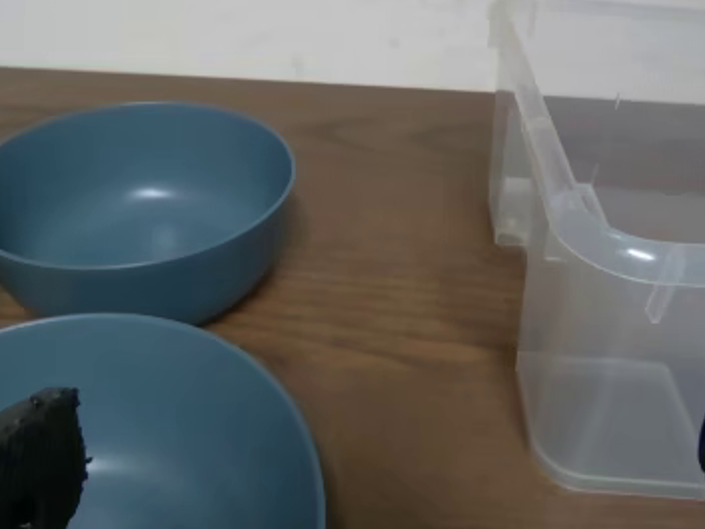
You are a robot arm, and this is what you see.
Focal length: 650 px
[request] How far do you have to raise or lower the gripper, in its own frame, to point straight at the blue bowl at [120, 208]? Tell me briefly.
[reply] It's 0.115 m down.
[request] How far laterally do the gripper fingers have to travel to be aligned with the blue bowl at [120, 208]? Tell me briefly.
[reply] 0.160 m to the left, more or less.
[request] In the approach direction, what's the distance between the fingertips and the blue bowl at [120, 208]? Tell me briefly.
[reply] 0.283 m from the fingertips.
